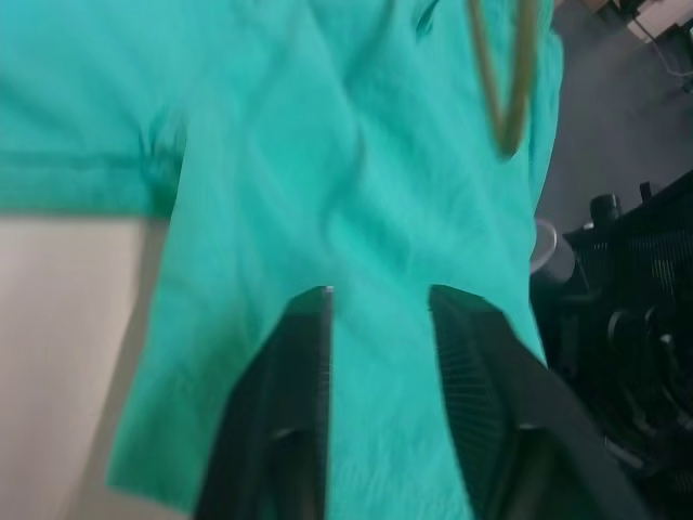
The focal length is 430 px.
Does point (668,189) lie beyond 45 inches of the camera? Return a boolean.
False
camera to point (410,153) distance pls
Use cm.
17.5
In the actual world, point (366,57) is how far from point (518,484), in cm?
16.9
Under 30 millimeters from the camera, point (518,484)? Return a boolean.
False
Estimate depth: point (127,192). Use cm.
12.4
